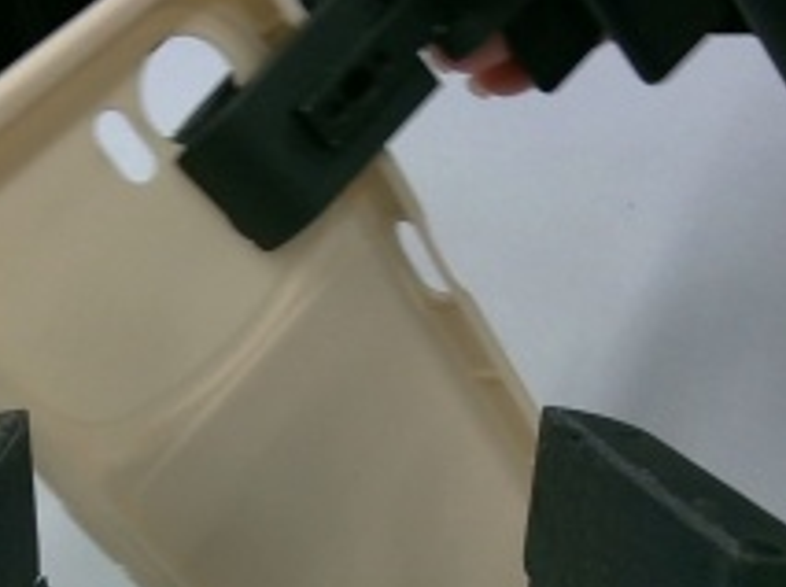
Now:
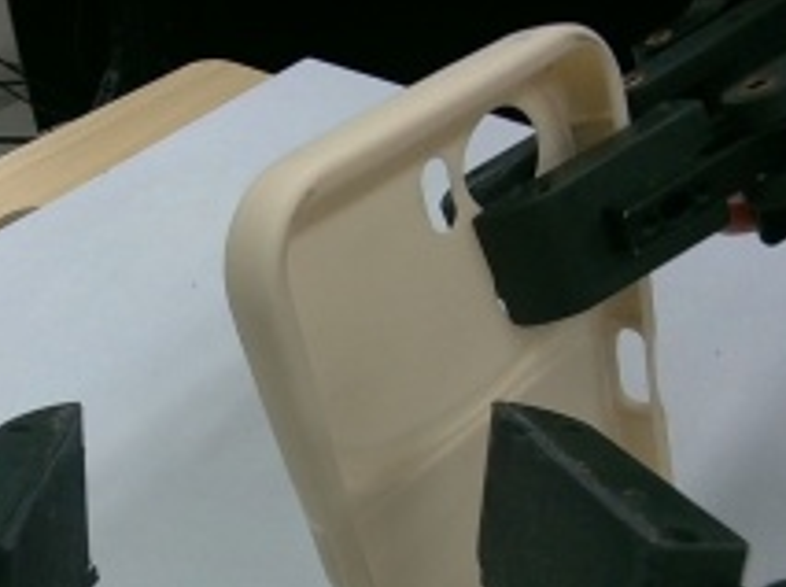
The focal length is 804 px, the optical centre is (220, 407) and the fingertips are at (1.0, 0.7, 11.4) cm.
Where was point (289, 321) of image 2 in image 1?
out of view
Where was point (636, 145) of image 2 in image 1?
[305, 36]
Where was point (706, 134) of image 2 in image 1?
[373, 4]
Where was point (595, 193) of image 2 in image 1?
[277, 96]
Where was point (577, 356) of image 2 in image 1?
[358, 262]
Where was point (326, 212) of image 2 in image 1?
out of view
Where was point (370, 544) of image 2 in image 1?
[154, 516]
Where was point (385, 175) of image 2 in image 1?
[40, 143]
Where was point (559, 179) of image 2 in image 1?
[245, 92]
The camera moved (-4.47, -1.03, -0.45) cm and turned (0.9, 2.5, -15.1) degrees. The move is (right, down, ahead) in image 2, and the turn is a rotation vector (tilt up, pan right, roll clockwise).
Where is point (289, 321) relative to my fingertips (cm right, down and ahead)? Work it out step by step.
Same point in image 1: out of view, so can't triangulate
Depth by eye ≈ 11.2 cm
Right of the camera = (x − centre x) × depth ÷ focal length = (289 − 220) × 11.2 ÷ 804 = 1.0 cm
Down from the camera = (y − centre y) × depth ÷ focal length = (321 − 407) × 11.2 ÷ 804 = -1.2 cm
From the fingertips = (right, down, depth) − fingertips = (1.0, -1.2, 11.2) − (1.0, 0.7, 11.4) = (0.0, -1.9, -0.2) cm
Is that point where the fingertips would close? no
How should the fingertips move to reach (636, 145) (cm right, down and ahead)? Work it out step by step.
Same point in image 1: (305, 36)
Lens distortion: small
With the camera's turn undone = (305, 36) rotated by (-0.9, -2.5, 15.1) degrees = (360, 83)
Shift in x = 360 − 636 = -276 px
Pixels from centre = 360 − 220 = 140 px
Depth = (focal length × move right − pixels from centre × move ahead) ÷ shift = (804 × (-4.47) − 140 × (-0.45)) ÷ (-276) = (-3593.88 − (-63)) ÷ (-276) = -3530.88 ÷ (-276) = 12.8 cm
Right of the camera = (x − centre x) × depth ÷ focal length = (636 − 220) × 12.8 ÷ 804 = 6.6 cm
Down from the camera = (y − centre y) × depth ÷ focal length = (145 − 407) × 12.8 ÷ 804 = -4.2 cm
From the fingertips = (right, down, depth) − fingertips = (6.6, -4.2, 12.8) − (1.0, 0.7, 11.4) = (5.6, -4.9, 1.4) cm
Is that point where the fingertips would close? no
